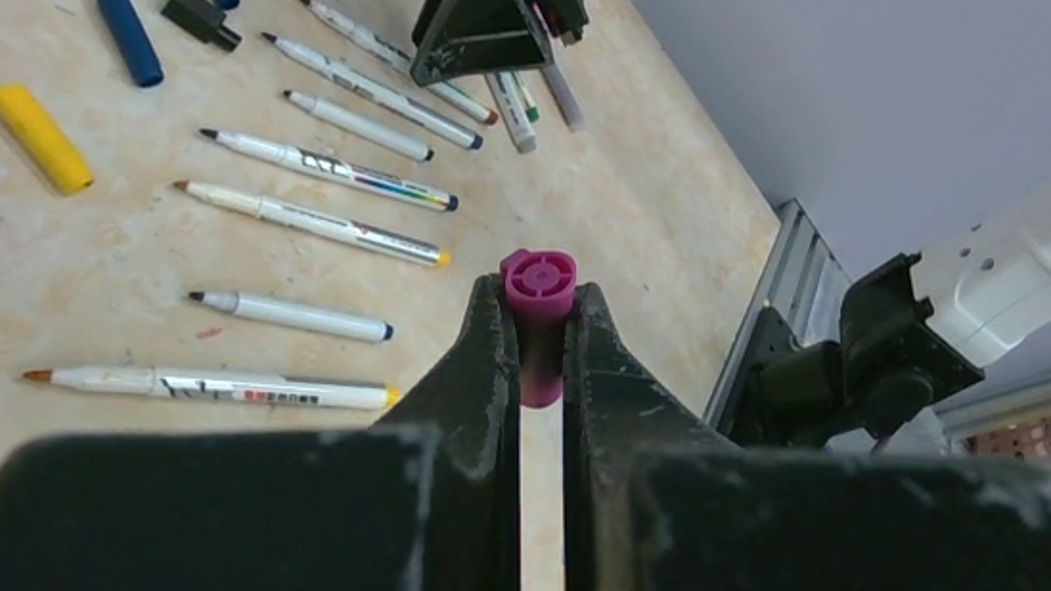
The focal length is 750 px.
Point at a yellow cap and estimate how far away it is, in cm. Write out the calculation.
Pixel: (12, 102)
Edges: (0, 87), (84, 188)
Size in pixels = √((84 - 0)² + (188 - 87)²) = 131 px
Physical size ≈ 4.4 cm
Distance = focal length × physical size / size in pixels = 750 × 4.4 / 131 = 25.2 cm
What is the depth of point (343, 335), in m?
0.316
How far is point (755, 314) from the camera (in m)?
0.610
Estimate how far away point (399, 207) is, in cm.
37.7
